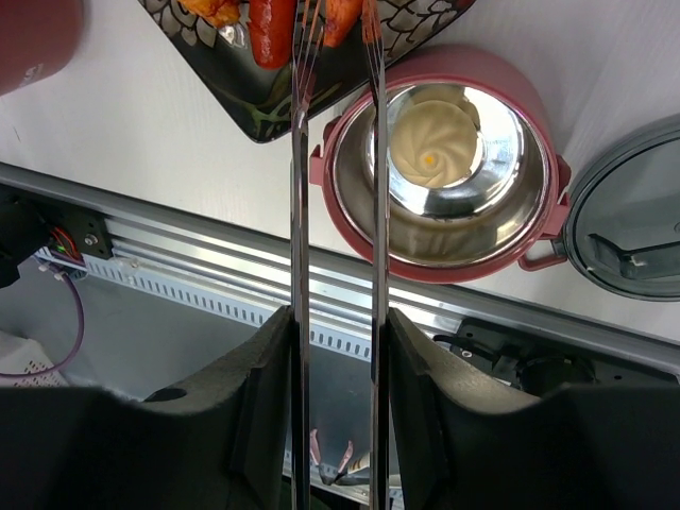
**Question:** what is distance of pixel [65, 277] to the camera
Give it in mm. Just the number.
**Answer:** 563

**Question:** Estimate the real-world distance between pixel [367, 188] and pixel [241, 469]. Give it in mm. Just the number.
**Answer:** 263

**Question:** If I'm looking through this camera, how far away is pixel [417, 349] (mm)? Just the number.
**Answer:** 102

**Question:** In this picture, how far from the camera is pixel [169, 380] (mm)? Just the number.
**Answer:** 689

**Question:** Depth to pixel [241, 469], please. Give it in mm. Just the number.
**Answer:** 70

**Question:** Could you estimate how much farther pixel [367, 188] is from the camera than pixel [463, 50] (mm)? Just the number.
**Answer:** 65

